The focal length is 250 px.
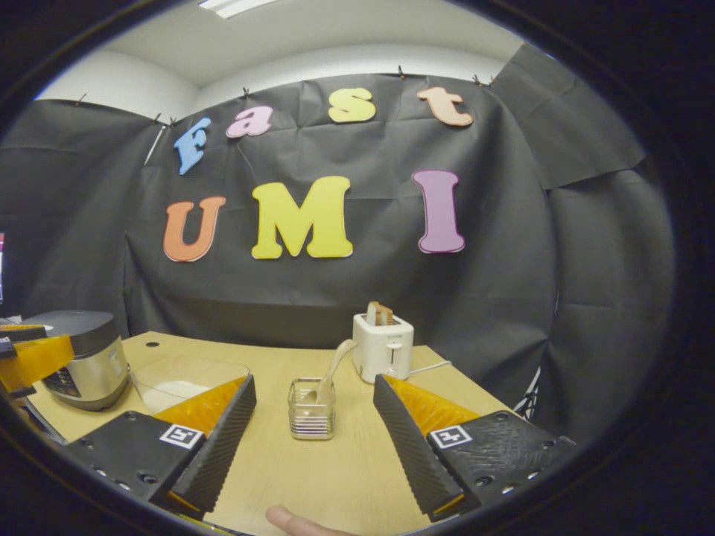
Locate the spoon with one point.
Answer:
(334, 368)

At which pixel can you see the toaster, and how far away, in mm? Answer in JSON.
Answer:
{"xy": [383, 346], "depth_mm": 518}

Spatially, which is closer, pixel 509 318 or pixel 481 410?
pixel 481 410

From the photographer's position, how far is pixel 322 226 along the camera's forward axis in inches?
30.41

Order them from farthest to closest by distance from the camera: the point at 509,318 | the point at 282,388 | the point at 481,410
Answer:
the point at 509,318 > the point at 282,388 > the point at 481,410

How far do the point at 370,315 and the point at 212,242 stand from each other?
0.648m

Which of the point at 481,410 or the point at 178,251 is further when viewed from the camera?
the point at 178,251

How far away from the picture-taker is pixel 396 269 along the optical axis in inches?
29.74

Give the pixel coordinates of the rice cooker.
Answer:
(88, 361)

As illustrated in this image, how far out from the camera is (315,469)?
224mm

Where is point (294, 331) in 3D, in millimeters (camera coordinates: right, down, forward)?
(-203, 236, 763)

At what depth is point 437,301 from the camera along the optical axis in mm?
754

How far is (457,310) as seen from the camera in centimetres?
74.4

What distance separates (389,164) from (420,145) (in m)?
0.151

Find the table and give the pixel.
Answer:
(322,476)

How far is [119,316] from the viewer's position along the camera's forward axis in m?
0.729

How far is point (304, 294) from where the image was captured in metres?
0.765

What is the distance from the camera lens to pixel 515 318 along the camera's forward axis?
71.3cm

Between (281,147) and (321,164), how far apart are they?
19.1cm

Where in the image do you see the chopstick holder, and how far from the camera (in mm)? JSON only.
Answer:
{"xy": [310, 409], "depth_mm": 307}

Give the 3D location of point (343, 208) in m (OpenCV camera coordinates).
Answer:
(-0.038, -0.218, 0.772)

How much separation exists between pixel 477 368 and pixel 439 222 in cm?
57.0
